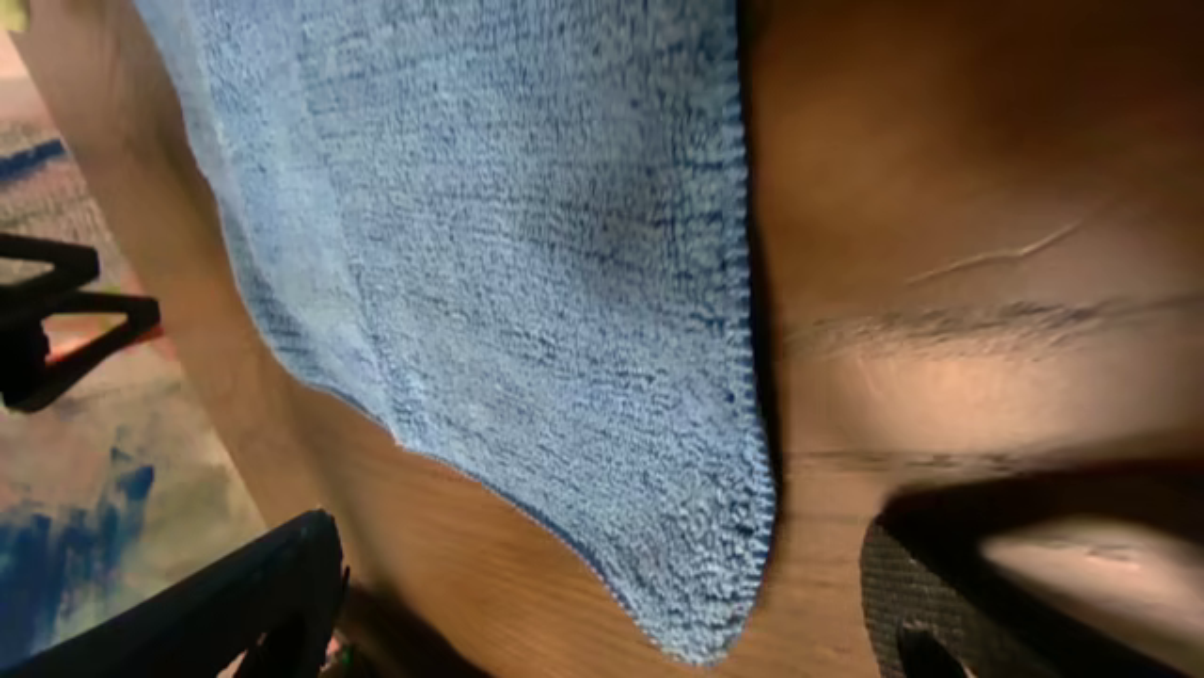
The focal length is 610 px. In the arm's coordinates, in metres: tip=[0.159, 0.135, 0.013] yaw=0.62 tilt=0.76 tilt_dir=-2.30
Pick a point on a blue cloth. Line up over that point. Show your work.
Blue cloth: at (471, 157)
Spot straight below the gripper: (695, 470)
Gap right in the image ~ -0.060 m
Gap up in the image ~ 0.044 m
Image right, in the arm's axes = (cos(yaw), sin(yaw)) = (cos(0.62), sin(0.62)) = (0.814, 0.581)
Image up, in the arm's axes = (-sin(yaw), cos(yaw)) = (-0.581, 0.814)
Move = gap right * image right + gap up * image up = -0.060 * (0.814, 0.581) + 0.044 * (-0.581, 0.814) = (-0.074, 0.001) m
Goal = tip + move = (0.159, 0.135) + (-0.074, 0.001) = (0.085, 0.136) m
Length of the move = sqrt((-0.074)**2 + 0.001**2) = 0.074 m
Lined up to begin with (within 0.02 m)? 0.074 >= 0.02, so no
